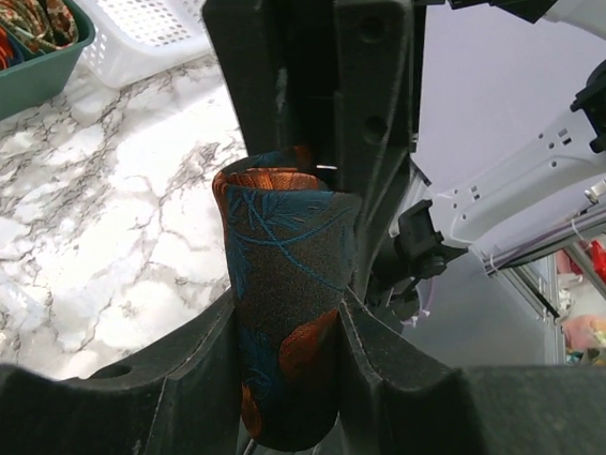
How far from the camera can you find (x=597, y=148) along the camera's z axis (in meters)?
0.368

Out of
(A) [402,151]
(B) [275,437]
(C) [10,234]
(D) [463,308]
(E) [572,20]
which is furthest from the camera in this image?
(D) [463,308]

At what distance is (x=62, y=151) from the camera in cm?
41.1

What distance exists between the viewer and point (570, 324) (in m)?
2.639

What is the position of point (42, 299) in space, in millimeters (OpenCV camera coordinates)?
(-215, 59, 344)

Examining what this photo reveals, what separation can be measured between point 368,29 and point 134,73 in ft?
1.345

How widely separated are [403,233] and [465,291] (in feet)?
0.990

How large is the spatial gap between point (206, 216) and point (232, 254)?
391mm

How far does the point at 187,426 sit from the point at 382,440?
0.036m

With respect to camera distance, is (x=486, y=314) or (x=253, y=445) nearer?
(x=253, y=445)

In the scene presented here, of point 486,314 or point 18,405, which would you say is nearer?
point 18,405

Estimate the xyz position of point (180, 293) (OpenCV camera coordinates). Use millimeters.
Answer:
(-124, 67, 423)

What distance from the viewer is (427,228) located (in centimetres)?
52.3

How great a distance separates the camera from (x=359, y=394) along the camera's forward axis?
7.2 cm

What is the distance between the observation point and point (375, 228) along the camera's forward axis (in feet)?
0.623

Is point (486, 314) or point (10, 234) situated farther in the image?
point (486, 314)

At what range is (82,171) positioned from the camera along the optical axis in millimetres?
415

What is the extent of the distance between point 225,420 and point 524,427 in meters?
0.089

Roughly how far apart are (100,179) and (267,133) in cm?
32.9

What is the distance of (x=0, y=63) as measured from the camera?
35.9cm

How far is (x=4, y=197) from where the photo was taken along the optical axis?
14.17 inches

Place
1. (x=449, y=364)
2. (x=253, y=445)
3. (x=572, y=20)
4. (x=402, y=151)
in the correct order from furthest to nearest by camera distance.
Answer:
(x=449, y=364) > (x=253, y=445) > (x=572, y=20) > (x=402, y=151)

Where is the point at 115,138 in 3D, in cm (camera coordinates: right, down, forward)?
(-20.3, -9.6, 45.4)
